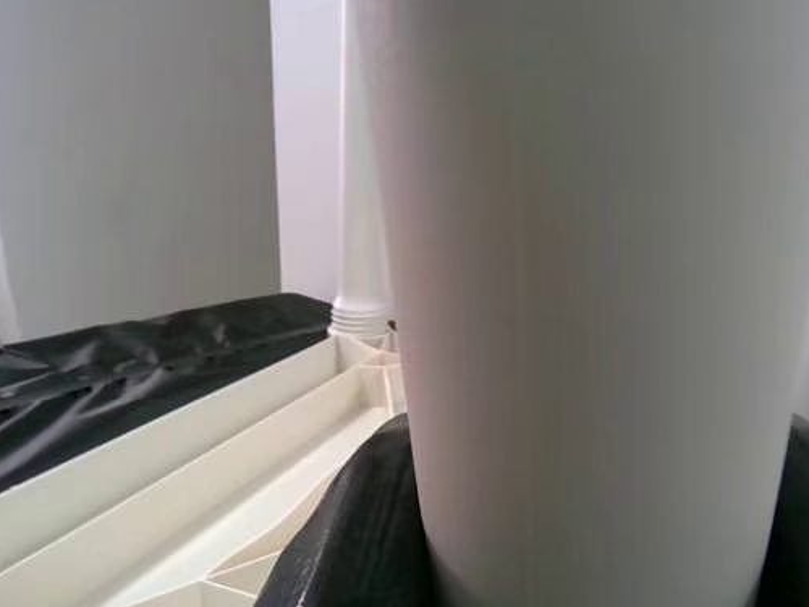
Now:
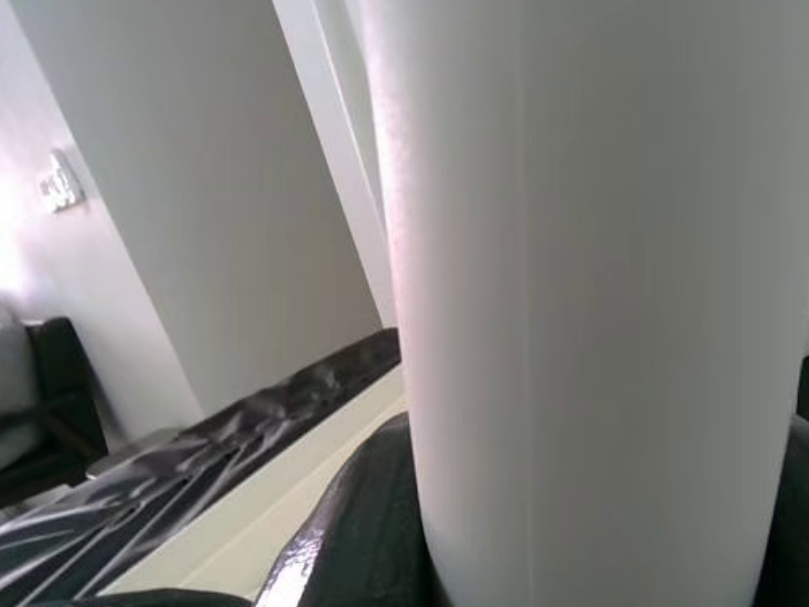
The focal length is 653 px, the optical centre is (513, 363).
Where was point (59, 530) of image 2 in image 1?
out of view
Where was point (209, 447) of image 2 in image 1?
[48, 375]
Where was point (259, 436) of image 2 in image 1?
[120, 379]
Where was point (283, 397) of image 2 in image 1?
[157, 339]
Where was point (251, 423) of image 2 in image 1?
[110, 359]
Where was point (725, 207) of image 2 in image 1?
out of view
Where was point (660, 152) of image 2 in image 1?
out of view
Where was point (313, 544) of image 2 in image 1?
on the gripper
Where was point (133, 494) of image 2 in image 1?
out of view
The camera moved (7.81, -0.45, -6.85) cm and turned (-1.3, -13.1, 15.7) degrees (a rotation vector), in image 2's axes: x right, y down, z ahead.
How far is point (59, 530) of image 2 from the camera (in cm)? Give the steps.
Same point in image 1: out of view, so can't triangulate
Estimated depth ≈ 54.5 cm
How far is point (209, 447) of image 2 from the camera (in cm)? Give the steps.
Same point in image 1: (48, 375)
Lens distortion: small
With the camera's turn undone = (48, 375) rotated by (1.3, 13.1, -15.7) degrees = (259, 451)
Parallax in x = 259 − 209 = 50 px
Pixels from centre = 259 − 513 = -254 px
Depth = (focal length × move right − pixels from centre × move ahead) ÷ parallax = (653 × 7.81 − (-254) × (-6.85)) ÷ 50 = (5099.93 − 1739.9) ÷ 50 = 3360.03 ÷ 50 = 67.2 cm
